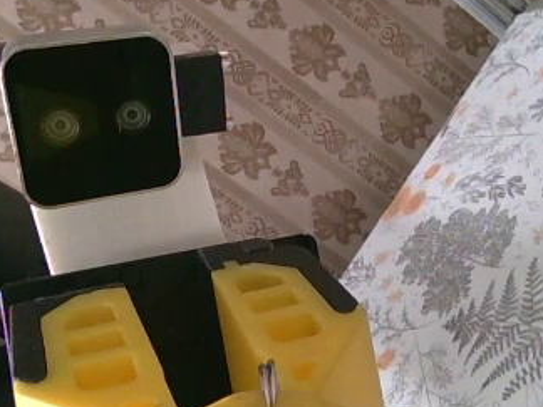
**Need the closer of point (396,208) and point (470,352) to the camera.**
Point (470,352).

**Point (170,146) — depth?**
Approx. 17.8cm.

**What depth would a depth sensor at the camera report for point (272,41)?**
Approx. 75.4cm.

**What's the distance from my viewpoint to point (62,59)?**
Approx. 16.1cm.

**Find out if point (379,47) is farther than 100cm from the camera**
No.

**Where along the depth axis is point (387,51), counting from the camera?**
Approx. 78.5cm.

**What's the distance between point (62,59) and point (170,146)?**
Approx. 3.6cm.

